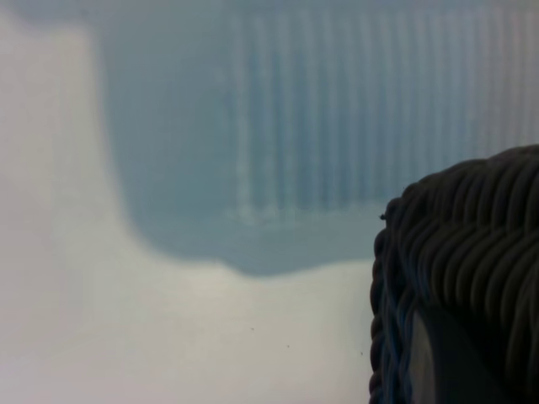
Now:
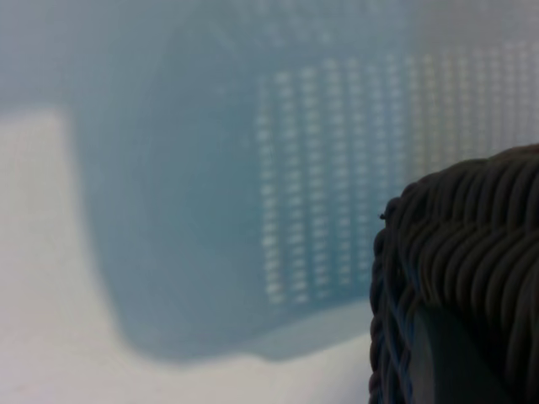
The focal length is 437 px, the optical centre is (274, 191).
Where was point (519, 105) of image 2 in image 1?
out of view
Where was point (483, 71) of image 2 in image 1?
out of view
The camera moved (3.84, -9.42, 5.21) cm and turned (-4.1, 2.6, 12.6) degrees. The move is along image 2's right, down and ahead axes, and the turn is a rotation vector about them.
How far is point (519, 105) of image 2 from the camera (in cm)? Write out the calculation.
Same point in image 1: out of view, so can't triangulate
Estimated depth ≈ 22.3 cm
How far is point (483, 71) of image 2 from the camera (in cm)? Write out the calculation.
Same point in image 1: out of view, so can't triangulate
Estimated depth ≈ 20.7 cm
